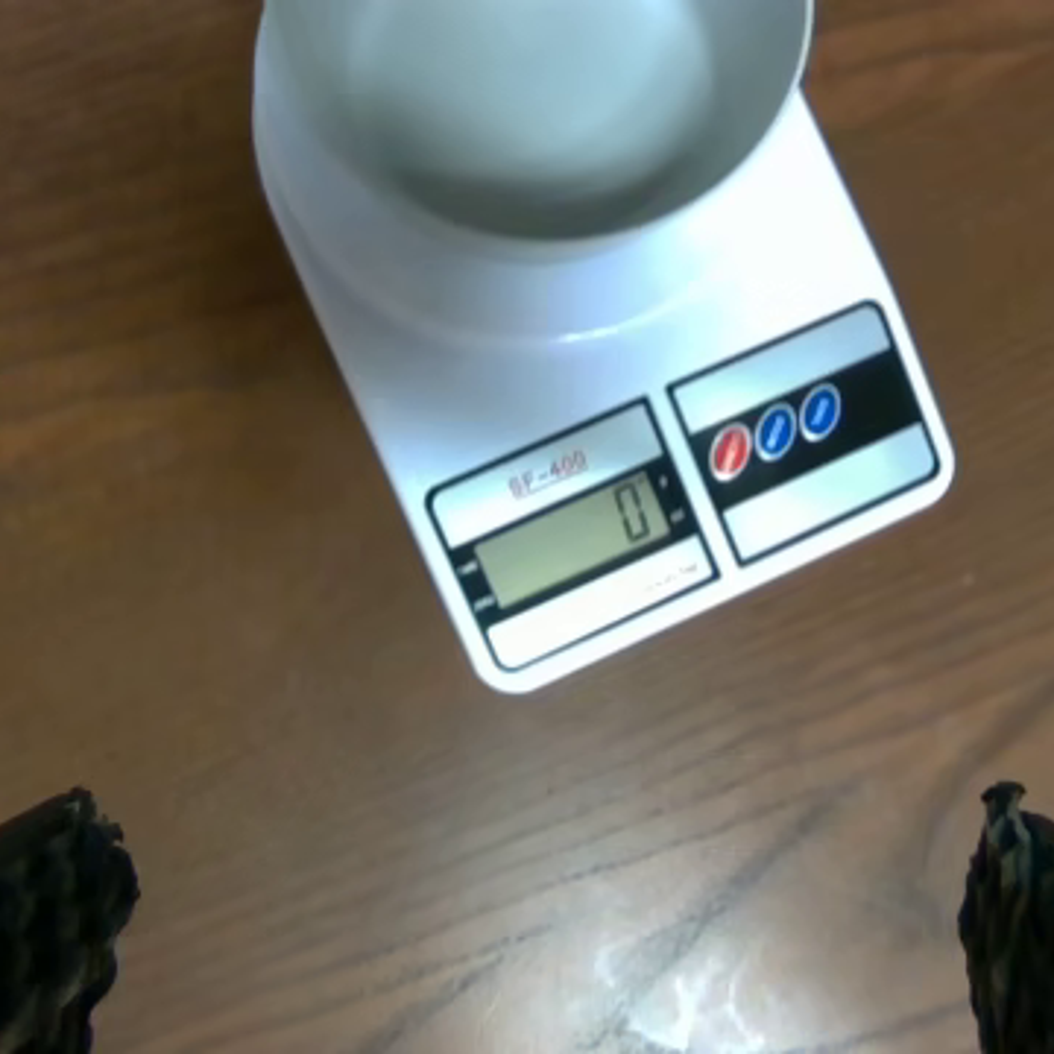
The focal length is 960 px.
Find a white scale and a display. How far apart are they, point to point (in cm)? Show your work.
White scale: at (648, 408), depth ≈ 26.4 cm
Display: at (610, 522), depth ≈ 26.4 cm
Offset across the image ≈ 3.3 cm
Depth offset = 26.4 − 26.4 = 0.0 cm
Total distance = √(offset across the image² + depth offset²) = √(3.3² + 0.0²) = 3.3 cm
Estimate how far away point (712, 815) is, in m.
0.279
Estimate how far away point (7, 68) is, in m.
0.276
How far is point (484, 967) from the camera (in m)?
0.271
